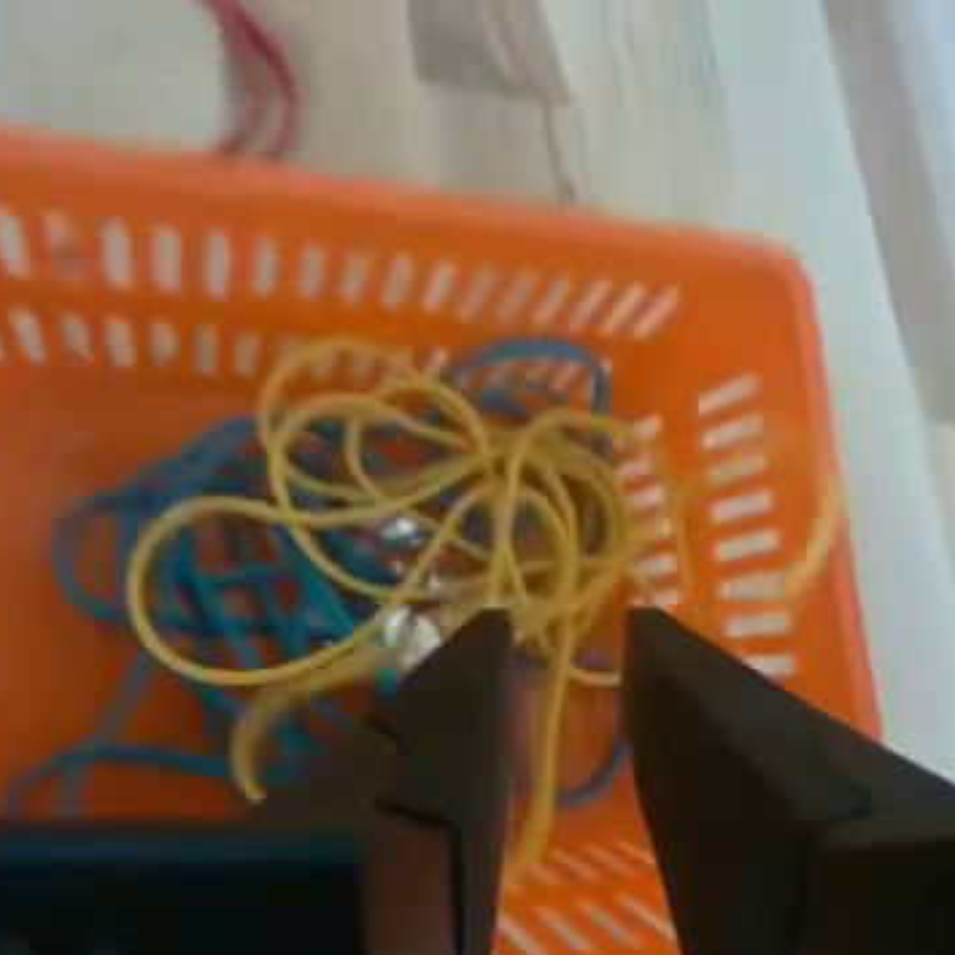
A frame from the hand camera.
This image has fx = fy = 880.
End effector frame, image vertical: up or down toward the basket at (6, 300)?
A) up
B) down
A)

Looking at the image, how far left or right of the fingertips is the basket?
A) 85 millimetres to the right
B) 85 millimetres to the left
B)

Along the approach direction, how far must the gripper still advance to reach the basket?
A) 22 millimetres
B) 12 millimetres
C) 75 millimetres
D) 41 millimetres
D)

